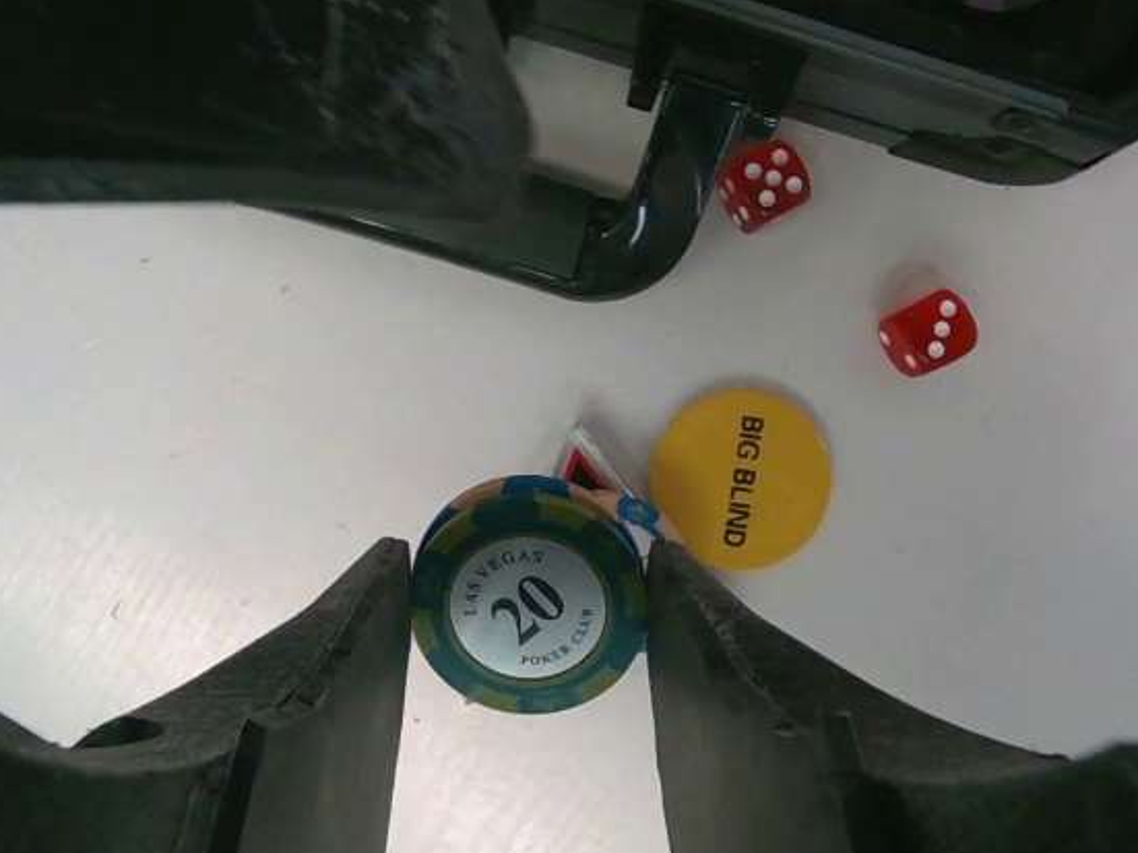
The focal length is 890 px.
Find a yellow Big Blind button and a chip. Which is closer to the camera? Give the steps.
Yellow Big Blind button: at (742, 459), depth ~ 23.5 cm
Chip: at (529, 589), depth ~ 14.5 cm
Compare the depths: 14.5 < 23.5
Closer to the camera: chip
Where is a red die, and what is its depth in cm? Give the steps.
Location: (761, 184)
Endpoints: (726, 204), (802, 162)
Span in pixels = sqrt((802 - 726)**2 + (204 - 162)**2) = 87 px
Actual span ~ 2.1 cm
Depth = focal length * actual span / span in pixels = 890 * 2.1 / 87 = 21.5 cm
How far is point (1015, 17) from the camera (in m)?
0.22
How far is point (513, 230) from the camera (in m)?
0.22
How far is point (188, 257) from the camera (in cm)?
23.4
